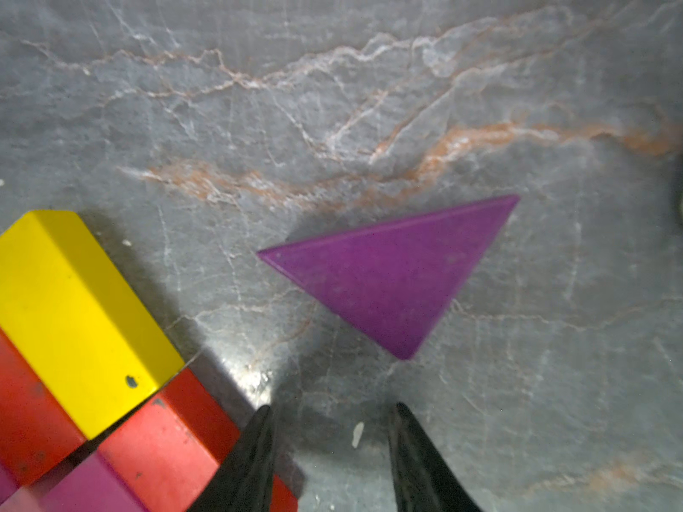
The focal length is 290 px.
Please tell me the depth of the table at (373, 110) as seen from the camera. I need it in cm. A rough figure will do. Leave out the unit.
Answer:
9
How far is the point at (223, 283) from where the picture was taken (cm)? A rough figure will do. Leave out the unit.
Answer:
9
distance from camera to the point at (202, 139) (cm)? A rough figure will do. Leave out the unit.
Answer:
9
